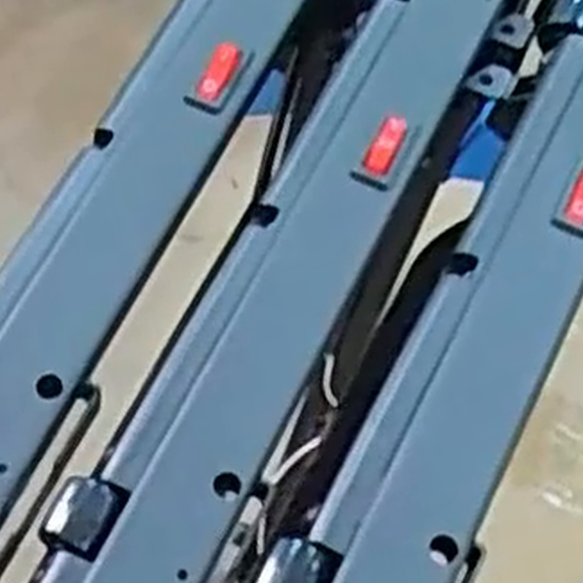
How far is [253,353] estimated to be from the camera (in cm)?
39.3

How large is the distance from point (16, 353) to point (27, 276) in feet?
0.100

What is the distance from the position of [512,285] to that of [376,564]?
10.4 centimetres

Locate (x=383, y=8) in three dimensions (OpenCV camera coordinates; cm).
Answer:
(3.2, -10.1, 47.1)

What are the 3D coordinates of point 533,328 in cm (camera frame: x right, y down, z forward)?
(7.4, 1.2, 40.2)

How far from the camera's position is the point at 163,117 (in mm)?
442

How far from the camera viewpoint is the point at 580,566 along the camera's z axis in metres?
0.508

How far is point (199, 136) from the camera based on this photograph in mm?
437

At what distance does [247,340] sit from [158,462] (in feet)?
0.161

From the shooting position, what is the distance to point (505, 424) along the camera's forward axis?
1.258 feet

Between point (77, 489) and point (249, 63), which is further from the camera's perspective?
point (249, 63)

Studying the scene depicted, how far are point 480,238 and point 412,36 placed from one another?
9.1cm

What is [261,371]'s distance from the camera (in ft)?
1.276

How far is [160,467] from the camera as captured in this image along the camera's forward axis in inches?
14.67

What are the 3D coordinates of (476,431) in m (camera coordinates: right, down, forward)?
(0.054, 0.042, 0.381)

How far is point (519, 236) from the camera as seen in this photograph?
16.39 inches

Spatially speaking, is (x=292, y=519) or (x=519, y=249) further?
(x=519, y=249)

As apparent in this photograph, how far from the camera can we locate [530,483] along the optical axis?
0.521 metres

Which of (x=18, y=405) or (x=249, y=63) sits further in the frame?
(x=249, y=63)

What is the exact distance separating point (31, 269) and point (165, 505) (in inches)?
3.76

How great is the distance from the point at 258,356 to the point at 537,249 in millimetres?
97
